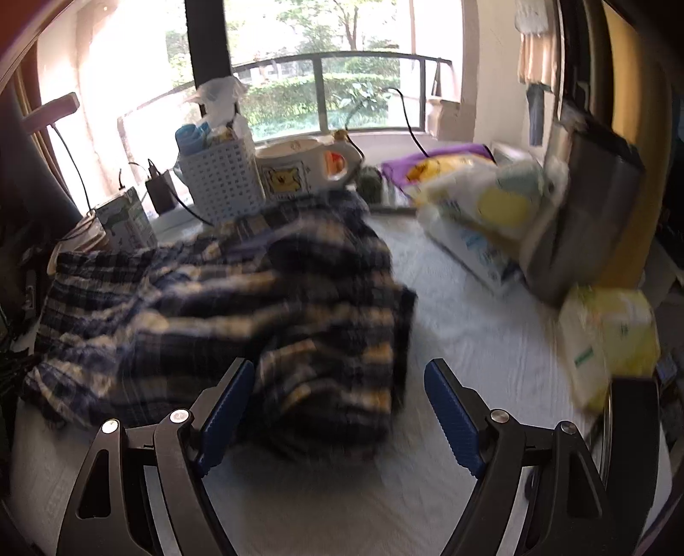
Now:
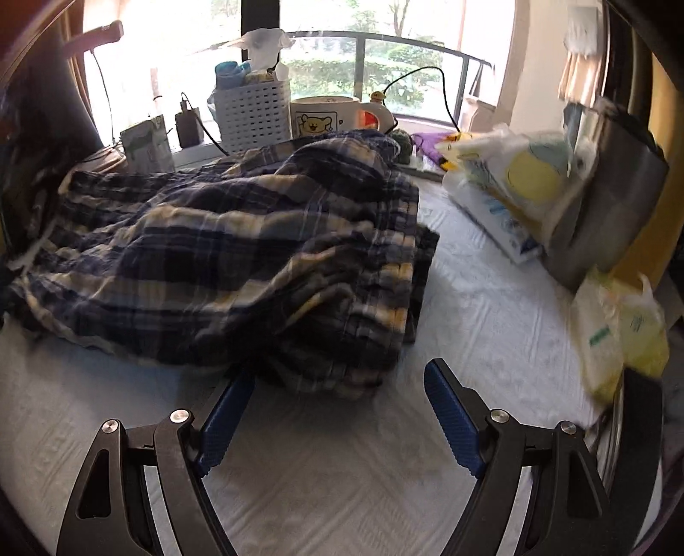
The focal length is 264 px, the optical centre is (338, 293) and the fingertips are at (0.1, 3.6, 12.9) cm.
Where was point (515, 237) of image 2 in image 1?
[494, 267]
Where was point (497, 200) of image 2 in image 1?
[472, 231]
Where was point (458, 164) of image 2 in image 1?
[429, 204]
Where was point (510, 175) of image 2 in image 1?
[481, 209]
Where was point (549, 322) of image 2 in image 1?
[535, 349]
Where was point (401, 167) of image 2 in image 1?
[372, 212]
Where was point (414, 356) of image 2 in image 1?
[405, 418]
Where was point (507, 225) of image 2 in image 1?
[485, 257]
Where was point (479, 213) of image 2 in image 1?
[456, 248]
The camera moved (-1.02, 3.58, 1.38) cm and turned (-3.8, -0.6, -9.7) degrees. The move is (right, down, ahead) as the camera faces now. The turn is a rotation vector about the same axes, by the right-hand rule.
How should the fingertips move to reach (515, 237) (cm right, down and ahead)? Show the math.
Same point in image 1: (494, 267)
Lens distortion: too large to triangulate
Depth ≈ 18.6 cm
Right of the camera ≈ 15.2 cm
Down from the camera ≈ -4.8 cm
From the fingertips = (right, down, depth) - fingertips = (15.2, -4.8, 18.6) - (0.1, 3.6, 12.9) = (15.1, -8.4, 5.7) cm
Would closing now pinch that exact spot? no
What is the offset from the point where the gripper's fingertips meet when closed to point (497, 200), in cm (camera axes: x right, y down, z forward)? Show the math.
Same point in image 1: (472, 231)
Lens distortion: too large to triangulate
Depth ≈ 19.8 cm
Right of the camera ≈ 14.5 cm
Down from the camera ≈ -8.4 cm
From the fingertips = (right, down, depth) - fingertips = (14.5, -8.4, 19.8) - (0.1, 3.6, 12.9) = (14.4, -12.0, 6.9) cm
Would closing now pinch that exact spot? no
